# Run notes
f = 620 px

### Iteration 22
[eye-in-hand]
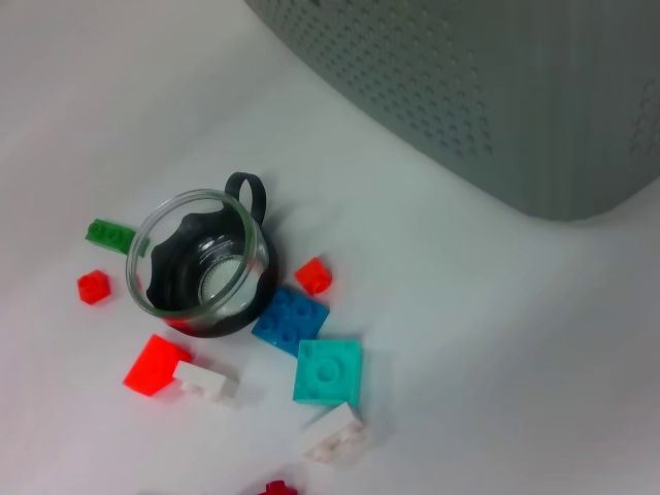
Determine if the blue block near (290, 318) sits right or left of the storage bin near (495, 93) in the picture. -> left

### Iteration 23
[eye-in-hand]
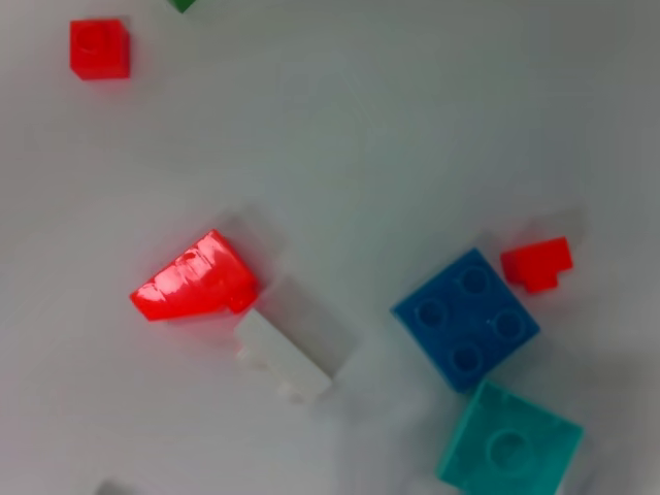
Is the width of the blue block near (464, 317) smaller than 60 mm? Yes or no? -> yes
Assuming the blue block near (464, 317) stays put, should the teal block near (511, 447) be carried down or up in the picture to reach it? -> up
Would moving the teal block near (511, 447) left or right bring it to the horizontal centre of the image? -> left
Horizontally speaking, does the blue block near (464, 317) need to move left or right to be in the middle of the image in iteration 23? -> left
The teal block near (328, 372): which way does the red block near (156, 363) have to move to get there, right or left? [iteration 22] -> right
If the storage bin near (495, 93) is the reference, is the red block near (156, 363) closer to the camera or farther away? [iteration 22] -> farther
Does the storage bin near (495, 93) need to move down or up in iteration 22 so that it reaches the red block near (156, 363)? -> down
